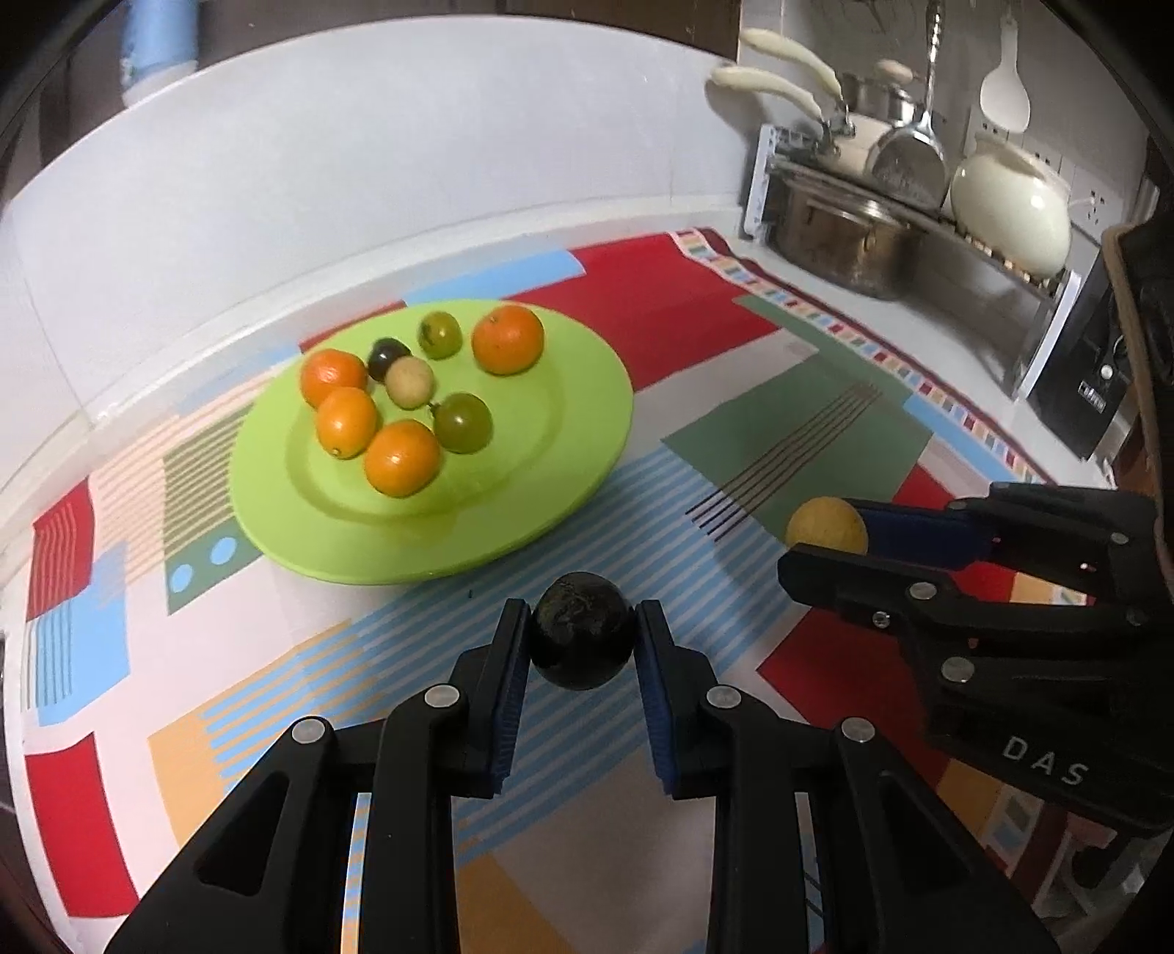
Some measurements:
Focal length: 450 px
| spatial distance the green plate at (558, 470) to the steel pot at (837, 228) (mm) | 443 |
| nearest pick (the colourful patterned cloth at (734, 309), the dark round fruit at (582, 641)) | dark round fruit |
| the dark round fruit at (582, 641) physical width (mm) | 28 |
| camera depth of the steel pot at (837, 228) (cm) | 37.0 |
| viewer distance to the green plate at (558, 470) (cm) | 19.3 |
